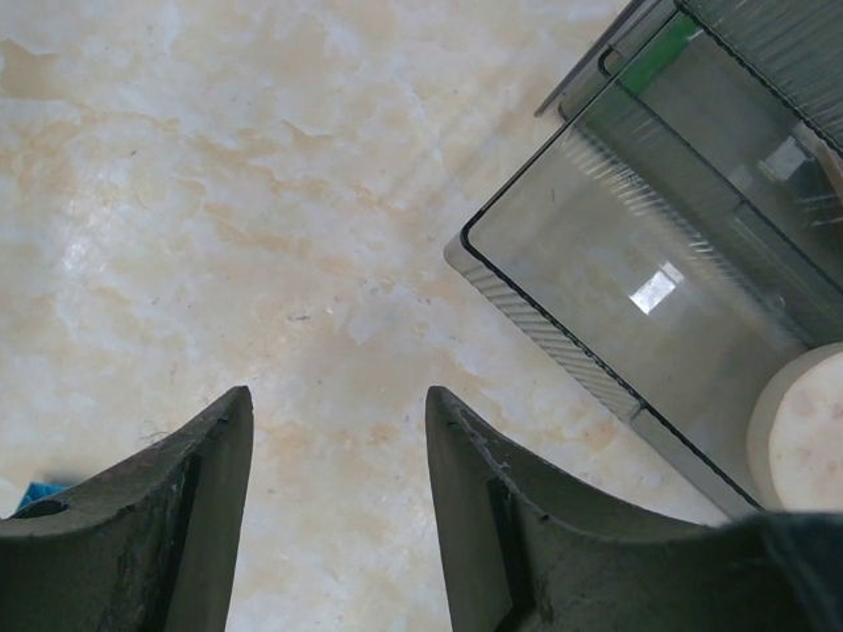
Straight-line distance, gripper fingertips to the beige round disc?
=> approx 21.3 cm
